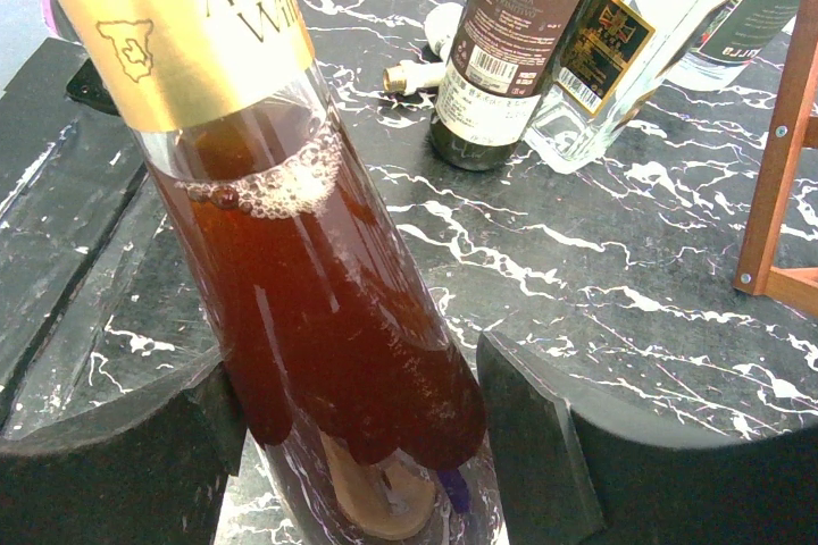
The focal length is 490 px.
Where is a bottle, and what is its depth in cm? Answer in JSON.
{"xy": [358, 391], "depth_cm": 10.6}
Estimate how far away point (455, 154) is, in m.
0.376
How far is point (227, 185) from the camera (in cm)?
8.2
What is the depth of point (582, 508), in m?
0.079
